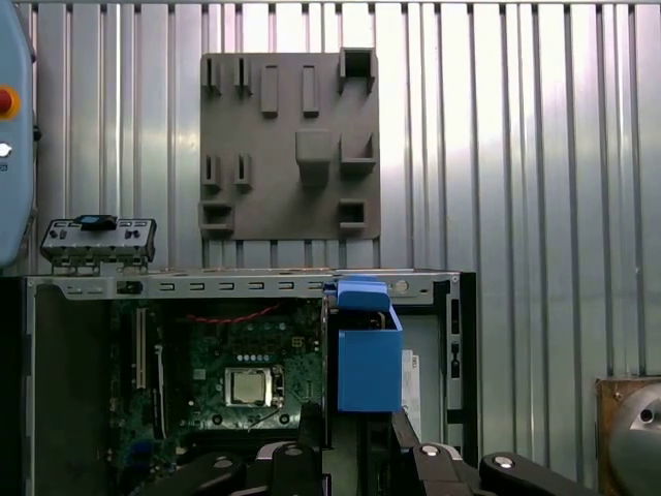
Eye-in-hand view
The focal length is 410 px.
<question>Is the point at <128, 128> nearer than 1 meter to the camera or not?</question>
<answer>yes</answer>
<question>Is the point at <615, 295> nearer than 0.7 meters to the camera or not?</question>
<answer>yes</answer>
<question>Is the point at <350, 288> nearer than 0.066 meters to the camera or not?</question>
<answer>no</answer>
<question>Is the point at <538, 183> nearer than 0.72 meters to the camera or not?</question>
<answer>yes</answer>
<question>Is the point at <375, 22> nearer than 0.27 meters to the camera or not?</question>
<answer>no</answer>
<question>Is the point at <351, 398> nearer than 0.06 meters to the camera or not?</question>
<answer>no</answer>
